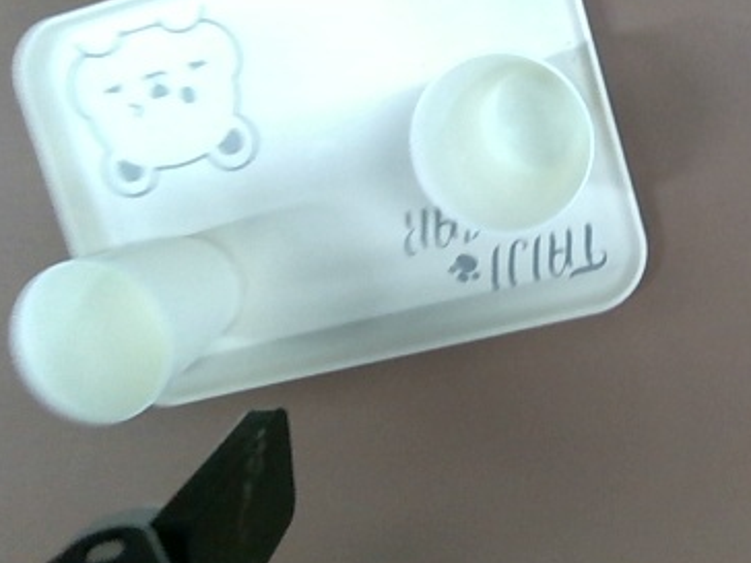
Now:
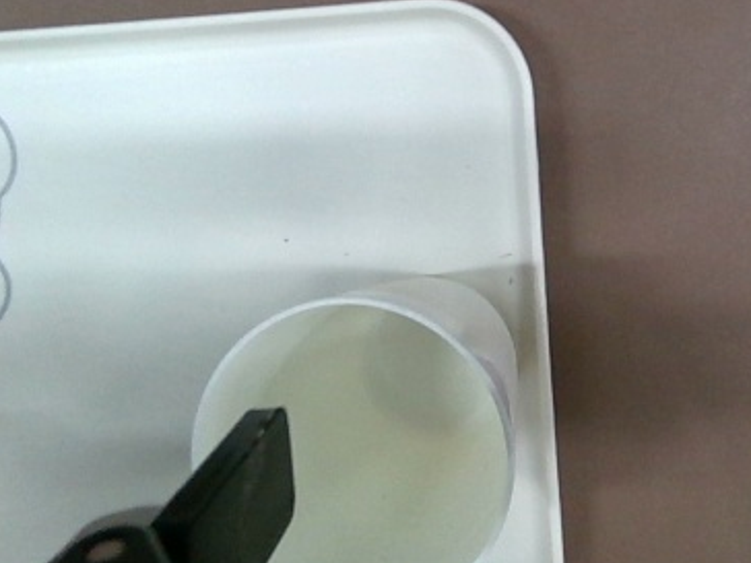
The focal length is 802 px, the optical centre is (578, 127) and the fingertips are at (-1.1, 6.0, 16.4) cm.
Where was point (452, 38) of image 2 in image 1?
out of view
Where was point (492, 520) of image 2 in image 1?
[582, 181]
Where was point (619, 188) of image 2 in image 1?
out of view
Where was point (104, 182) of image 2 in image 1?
[299, 52]
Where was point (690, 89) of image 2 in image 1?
out of view
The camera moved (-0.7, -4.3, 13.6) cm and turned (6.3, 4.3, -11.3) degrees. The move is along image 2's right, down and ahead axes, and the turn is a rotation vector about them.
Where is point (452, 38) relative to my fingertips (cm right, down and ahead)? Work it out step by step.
In image 1: out of view, so can't triangulate
Depth ≈ 26.3 cm
Right of the camera = (x − centre x) × depth / focal length = (452 − 578) × 26.3 / 802 = -4.1 cm
Down from the camera = (y − centre y) × depth / focal length = (38 − 127) × 26.3 / 802 = -2.9 cm
Offset = (right, down, depth) − fingertips = (-4.1, -2.9, 26.3) − (-1.1, 6.0, 16.4) = (-3.0, -8.9, 9.9) cm
Would closing now pinch that exact spot? no
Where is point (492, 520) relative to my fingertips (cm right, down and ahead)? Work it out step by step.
In image 1: (582, 181)
Lens distortion: small
Without the rotation = (582, 181) rotated by (-6.3, -4.3, 11.3) degrees = (502, 264)
Disparity in y = 264 − 520 = -256 px
Pixels from centre = 264 − 127 = 137 px
Depth = (focal length × move down − pixels from centre × move ahead) / disparity = (802 × (-4.3) − 137 × 13.6) / (-256) = (-3448.6 − 1863.2) / (-256) = -5311.8 / (-256) = 20.7 cm
Right of the camera ≈ -2.3 cm
Down from the camera ≈ 10.3 cm
Offset = (right, down, depth) − fingertips = (-2.3, 10.3, 20.7) − (-1.1, 6.0, 16.4) = (-1.2, 4.3, 4.3) cm
Would closing now pinch that exact spot? no
